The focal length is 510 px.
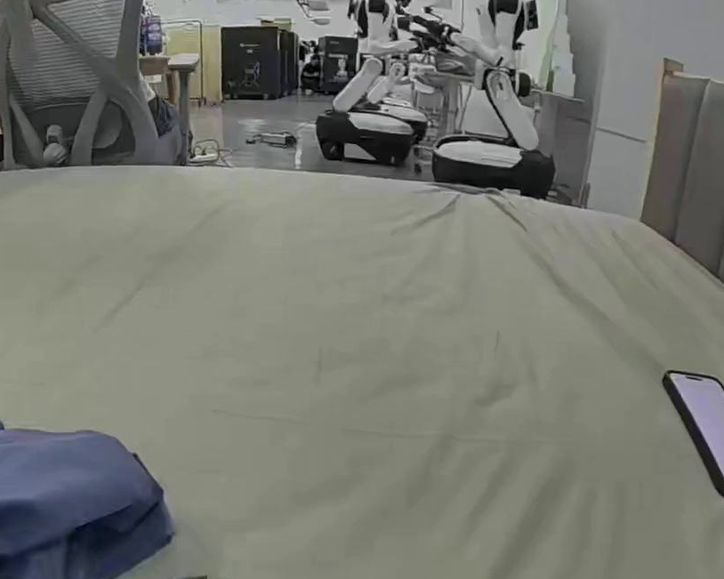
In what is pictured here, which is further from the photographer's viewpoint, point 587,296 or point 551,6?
point 551,6

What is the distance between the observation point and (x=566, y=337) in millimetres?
509

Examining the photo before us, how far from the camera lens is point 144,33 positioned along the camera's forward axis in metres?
1.679

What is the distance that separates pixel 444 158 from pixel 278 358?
2.621 meters

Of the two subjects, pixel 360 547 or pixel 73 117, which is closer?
pixel 360 547

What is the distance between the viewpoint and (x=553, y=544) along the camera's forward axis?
10.52 inches

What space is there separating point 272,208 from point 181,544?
0.619m

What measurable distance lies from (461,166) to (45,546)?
9.337 ft

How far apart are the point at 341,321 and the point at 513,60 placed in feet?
8.837

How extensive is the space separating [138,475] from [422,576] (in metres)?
0.156

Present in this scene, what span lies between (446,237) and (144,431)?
0.548 m

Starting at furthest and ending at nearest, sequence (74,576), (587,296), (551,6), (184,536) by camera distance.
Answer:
1. (551,6)
2. (587,296)
3. (184,536)
4. (74,576)

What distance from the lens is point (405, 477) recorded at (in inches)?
11.91

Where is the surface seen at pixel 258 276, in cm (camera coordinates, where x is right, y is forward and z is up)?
(-11.2, 54.6, 1.5)

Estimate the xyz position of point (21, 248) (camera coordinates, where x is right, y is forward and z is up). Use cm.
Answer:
(-44.5, 56.9, 6.8)

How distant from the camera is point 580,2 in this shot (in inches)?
114.87

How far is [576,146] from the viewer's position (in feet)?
10.038

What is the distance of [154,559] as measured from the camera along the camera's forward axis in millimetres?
214

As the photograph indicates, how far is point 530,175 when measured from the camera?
275.7 cm

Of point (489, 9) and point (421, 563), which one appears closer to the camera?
point (421, 563)

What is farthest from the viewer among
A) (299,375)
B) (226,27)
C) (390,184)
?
(226,27)

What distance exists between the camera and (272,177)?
38.83 inches

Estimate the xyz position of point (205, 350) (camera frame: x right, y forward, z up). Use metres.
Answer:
(-0.127, 0.399, -0.050)
